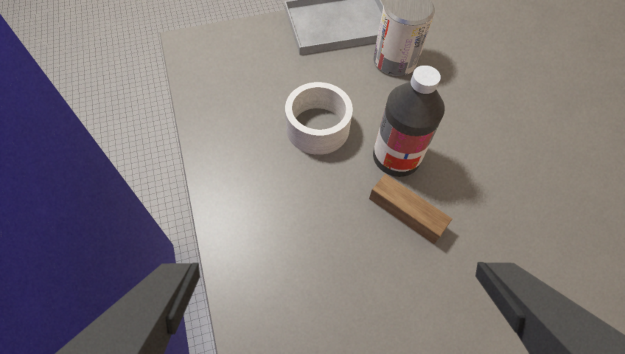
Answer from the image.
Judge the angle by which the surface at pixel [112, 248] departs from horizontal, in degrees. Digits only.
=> 90
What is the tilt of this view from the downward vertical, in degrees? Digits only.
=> 30
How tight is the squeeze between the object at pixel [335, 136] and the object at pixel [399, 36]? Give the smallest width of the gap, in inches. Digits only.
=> 4.2
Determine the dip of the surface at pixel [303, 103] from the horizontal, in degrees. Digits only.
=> 90
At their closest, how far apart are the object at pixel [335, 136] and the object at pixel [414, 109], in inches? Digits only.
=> 1.6
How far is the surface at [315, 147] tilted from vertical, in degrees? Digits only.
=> 0
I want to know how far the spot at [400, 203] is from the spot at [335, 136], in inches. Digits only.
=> 5.0
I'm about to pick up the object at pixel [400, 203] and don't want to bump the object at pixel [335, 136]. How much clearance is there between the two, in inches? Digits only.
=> 3.2
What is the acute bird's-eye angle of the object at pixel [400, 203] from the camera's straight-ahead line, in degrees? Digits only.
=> 53
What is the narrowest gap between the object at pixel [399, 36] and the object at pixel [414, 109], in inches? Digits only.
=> 4.6
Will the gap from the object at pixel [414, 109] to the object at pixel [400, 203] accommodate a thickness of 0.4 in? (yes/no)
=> yes
